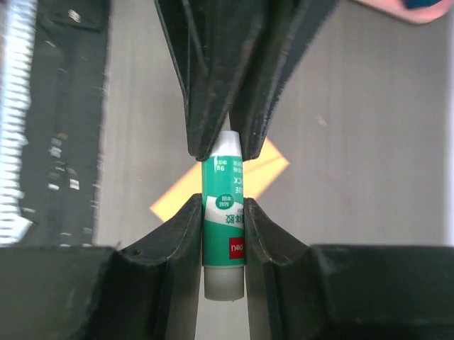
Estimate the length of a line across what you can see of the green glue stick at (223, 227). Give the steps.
Physical size ≈ 7.3 cm
Opposite edges: (223, 131), (223, 300)
Size in pixels = 300 − 131 = 169 px
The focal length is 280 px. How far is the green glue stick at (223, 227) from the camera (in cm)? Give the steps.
Depth = focal length × physical size / size in pixels = 280 × 7.3 / 169 = 12.1 cm
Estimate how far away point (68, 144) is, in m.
0.397
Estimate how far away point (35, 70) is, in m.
0.386
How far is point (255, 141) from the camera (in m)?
0.122
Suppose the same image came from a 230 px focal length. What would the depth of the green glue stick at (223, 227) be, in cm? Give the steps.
Depth = focal length × physical size / size in pixels = 230 × 7.3 / 169 = 9.9 cm
